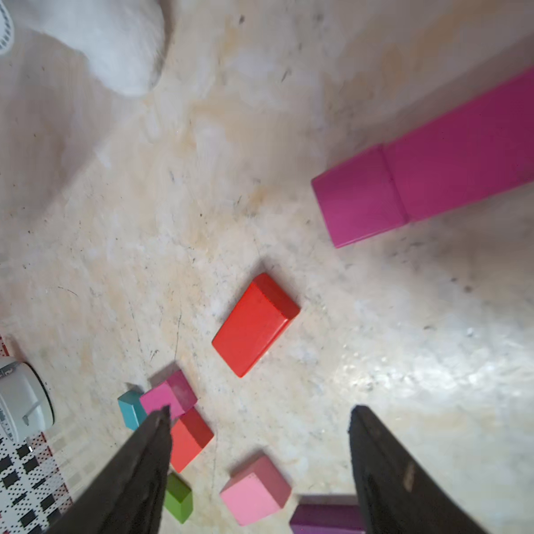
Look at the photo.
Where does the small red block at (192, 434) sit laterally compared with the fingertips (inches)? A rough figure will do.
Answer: left 2 in
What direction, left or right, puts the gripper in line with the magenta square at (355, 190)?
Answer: right
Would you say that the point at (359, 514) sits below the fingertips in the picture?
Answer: yes
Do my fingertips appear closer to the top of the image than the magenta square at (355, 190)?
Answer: no
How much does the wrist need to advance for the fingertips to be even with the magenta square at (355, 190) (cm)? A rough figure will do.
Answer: 6 cm
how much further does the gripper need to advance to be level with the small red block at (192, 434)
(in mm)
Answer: 95 mm
